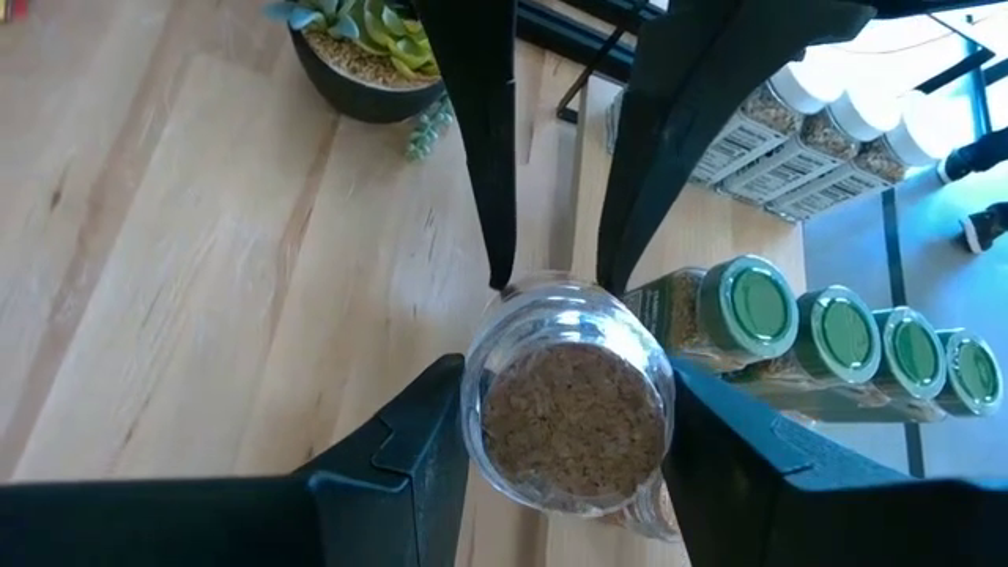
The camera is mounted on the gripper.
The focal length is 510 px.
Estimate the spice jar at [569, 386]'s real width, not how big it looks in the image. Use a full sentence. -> From the image, the width of the spice jar at [569, 386] is estimated at 1.4 inches.
